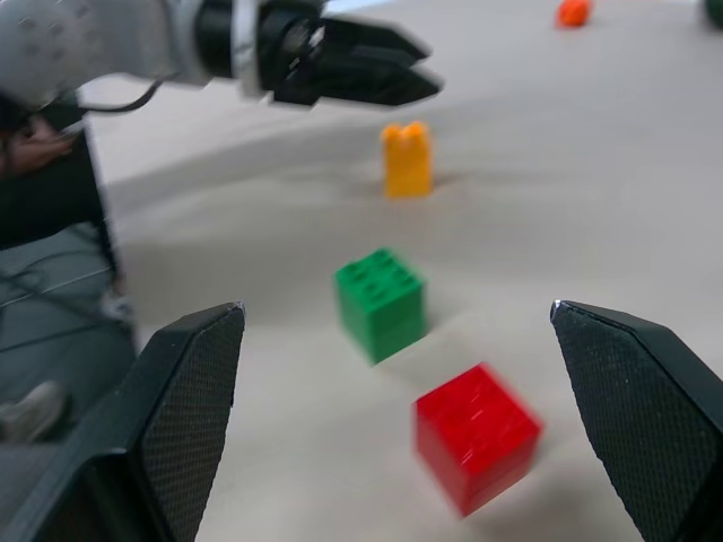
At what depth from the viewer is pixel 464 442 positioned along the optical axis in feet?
0.433

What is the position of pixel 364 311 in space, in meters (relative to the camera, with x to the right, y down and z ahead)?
(0.004, 0.017, 0.180)

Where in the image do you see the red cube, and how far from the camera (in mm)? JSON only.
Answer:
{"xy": [475, 436], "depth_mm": 133}

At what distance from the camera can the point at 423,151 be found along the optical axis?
0.283m

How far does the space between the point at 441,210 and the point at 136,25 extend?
201mm

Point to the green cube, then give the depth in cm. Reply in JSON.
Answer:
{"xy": [383, 303], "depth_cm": 18.1}

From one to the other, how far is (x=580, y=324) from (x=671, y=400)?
0.092ft

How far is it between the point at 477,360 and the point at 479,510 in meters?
0.065

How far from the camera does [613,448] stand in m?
0.079

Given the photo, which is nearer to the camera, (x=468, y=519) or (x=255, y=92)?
(x=468, y=519)

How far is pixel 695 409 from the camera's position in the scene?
0.061 metres

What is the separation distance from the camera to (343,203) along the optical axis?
307mm

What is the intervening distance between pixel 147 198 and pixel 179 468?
31.7 centimetres

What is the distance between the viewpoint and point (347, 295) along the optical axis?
7.56 inches

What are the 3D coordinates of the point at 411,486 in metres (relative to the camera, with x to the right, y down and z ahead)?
(0.021, 0.079, 0.162)

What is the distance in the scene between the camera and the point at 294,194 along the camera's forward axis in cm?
32.0

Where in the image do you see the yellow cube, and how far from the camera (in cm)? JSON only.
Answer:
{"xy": [407, 160], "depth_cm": 28.7}

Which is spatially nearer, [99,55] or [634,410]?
[634,410]

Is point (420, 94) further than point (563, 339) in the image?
Yes

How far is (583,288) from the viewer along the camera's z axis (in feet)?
0.736
